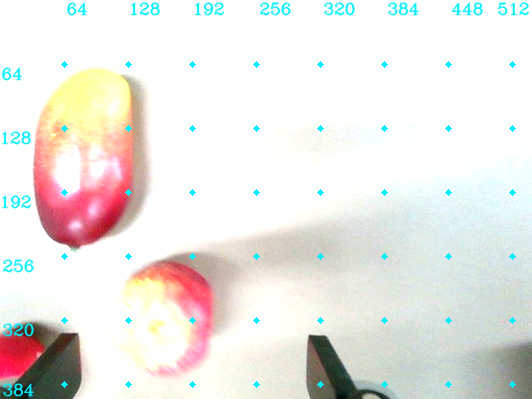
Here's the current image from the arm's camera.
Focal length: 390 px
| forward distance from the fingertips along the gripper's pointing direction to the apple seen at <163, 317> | 7.4 centimeters |
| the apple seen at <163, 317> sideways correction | 2.4 centimeters to the left |
